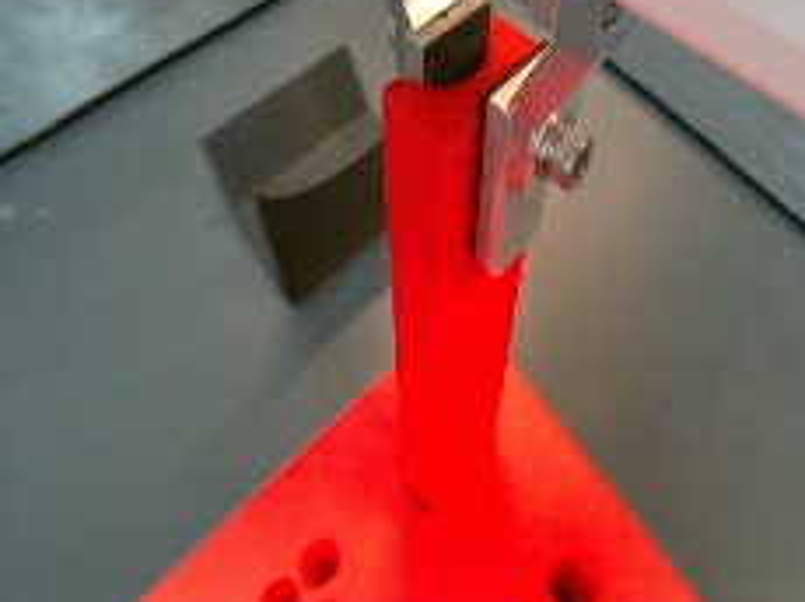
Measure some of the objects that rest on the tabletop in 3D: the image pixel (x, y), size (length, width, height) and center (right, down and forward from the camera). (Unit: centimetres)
1. dark gray curved block: [302, 169], [11.4, 10.9, 6.6], [-5.8, -7.3, 36.9] cm

